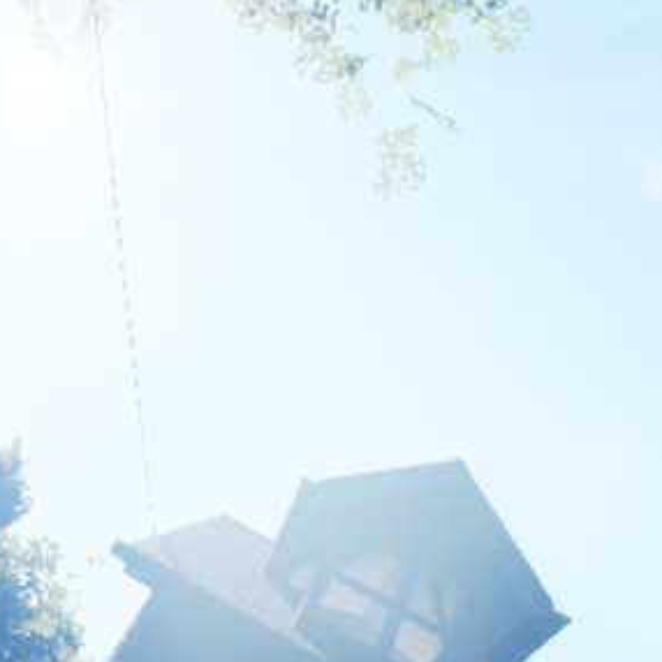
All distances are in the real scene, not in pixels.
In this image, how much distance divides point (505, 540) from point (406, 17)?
22.7ft

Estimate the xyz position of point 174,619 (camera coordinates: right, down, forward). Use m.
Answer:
(-1.84, 3.35, 8.22)

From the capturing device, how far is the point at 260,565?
11.7 metres

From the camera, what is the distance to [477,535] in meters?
10.0

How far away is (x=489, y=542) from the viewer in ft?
32.6

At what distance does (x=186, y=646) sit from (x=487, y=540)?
4.12m

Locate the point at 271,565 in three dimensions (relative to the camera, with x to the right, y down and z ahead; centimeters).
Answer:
(-95, 354, 1092)

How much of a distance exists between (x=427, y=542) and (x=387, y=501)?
751 mm

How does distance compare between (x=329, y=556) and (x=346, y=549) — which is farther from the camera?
(x=346, y=549)

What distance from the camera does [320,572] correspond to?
9463mm

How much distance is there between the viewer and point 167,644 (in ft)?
26.2

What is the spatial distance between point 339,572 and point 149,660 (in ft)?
9.00

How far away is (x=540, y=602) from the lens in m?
9.47

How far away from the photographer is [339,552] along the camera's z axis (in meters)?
9.76

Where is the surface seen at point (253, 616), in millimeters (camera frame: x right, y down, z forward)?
(-933, 3278, 8278)

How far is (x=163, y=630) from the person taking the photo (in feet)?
26.5

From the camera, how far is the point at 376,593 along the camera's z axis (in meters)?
9.51

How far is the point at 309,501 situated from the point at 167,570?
7.40ft

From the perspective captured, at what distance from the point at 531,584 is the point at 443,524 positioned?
1.42 meters
